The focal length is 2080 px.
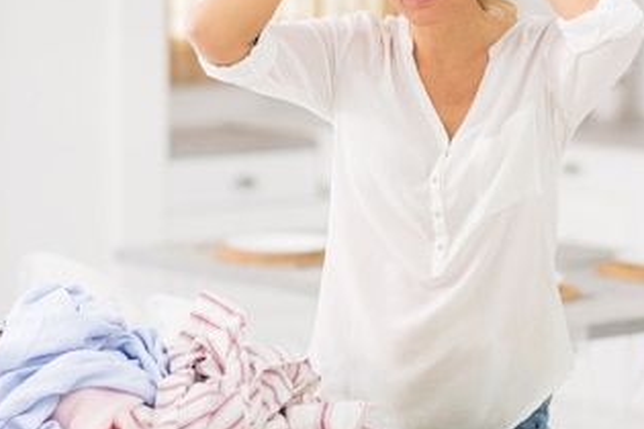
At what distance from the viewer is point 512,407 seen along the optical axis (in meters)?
2.73

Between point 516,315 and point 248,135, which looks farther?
point 248,135

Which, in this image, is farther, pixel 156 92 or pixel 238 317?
pixel 156 92

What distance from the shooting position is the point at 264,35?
8.80 feet

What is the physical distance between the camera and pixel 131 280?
5.78 m

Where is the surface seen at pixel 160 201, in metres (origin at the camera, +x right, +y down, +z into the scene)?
(-0.46, -0.04, 5.89)

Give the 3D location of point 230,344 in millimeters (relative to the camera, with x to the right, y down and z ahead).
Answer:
(-115, 162, 2624)

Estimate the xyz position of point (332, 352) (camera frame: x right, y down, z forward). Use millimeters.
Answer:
(13, 179, 2712)

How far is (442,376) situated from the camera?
2.68 metres

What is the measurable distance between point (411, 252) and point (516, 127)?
206mm

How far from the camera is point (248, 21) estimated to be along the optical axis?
2658 mm

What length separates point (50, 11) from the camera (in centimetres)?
565

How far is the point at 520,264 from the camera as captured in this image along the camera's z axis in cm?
265

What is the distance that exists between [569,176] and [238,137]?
1047 mm

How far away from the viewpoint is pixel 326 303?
2714mm

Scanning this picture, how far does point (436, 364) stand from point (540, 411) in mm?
214

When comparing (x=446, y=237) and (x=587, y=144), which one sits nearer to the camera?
(x=446, y=237)

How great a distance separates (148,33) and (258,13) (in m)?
3.16

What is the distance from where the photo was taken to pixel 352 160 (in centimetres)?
267

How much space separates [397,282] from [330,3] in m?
4.51

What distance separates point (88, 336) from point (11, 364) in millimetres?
103
